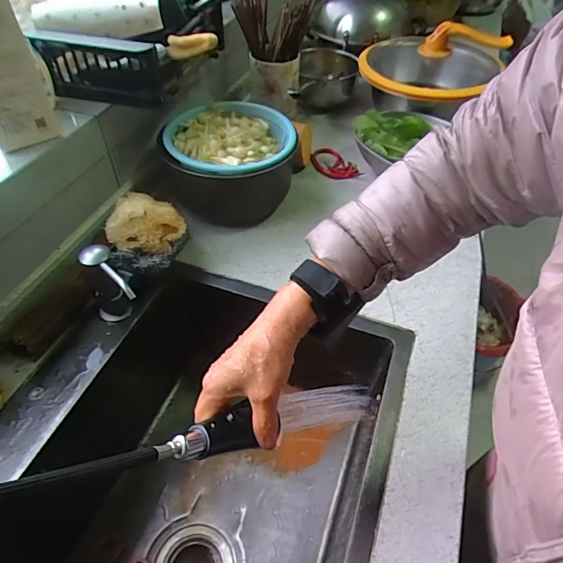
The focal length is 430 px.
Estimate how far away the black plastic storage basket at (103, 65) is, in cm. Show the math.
Opposite edges: (32, 47), (159, 63)
Physical span ≈ 18.7 cm
Apparent span = √((159 − 32)² + (63 − 47)²) = 128 px
Distance = focal length × physical span / apparent span = 430 × 18.7 / 128 = 62.8 cm
